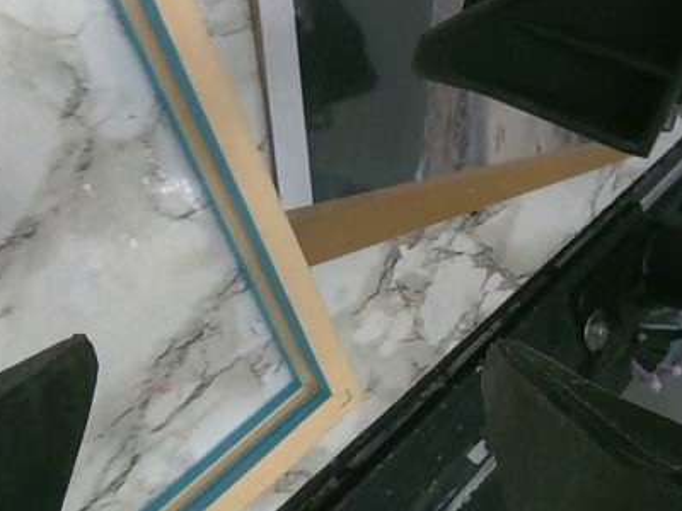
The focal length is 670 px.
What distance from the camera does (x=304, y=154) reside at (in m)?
0.29

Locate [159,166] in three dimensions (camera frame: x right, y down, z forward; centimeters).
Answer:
(-6.9, -3.4, 25.3)

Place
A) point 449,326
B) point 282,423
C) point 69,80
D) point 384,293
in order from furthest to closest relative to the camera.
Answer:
point 449,326 > point 384,293 > point 282,423 > point 69,80

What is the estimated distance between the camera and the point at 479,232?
385 millimetres

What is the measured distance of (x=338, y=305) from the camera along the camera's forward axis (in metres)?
0.32

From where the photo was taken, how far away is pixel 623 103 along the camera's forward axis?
0.20 m

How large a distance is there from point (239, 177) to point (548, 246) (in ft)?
0.81

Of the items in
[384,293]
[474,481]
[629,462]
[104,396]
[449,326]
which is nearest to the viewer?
[629,462]

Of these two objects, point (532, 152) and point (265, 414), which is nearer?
point (265, 414)

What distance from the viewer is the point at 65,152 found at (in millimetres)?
230

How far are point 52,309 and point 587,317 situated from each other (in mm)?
355

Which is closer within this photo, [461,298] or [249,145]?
[249,145]

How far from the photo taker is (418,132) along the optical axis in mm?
334

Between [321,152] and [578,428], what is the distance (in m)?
0.22

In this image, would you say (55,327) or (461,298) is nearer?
(55,327)

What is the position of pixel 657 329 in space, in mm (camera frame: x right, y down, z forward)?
(242, 57, 515)

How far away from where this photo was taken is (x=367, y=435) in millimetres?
346

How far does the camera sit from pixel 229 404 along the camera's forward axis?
28.7 centimetres

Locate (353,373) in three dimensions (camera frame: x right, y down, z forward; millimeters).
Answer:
(6, 54, 306)

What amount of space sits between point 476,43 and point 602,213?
294mm

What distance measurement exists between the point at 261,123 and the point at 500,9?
11.1 centimetres

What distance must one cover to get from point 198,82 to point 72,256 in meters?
0.08

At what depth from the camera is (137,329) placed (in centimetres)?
25.5
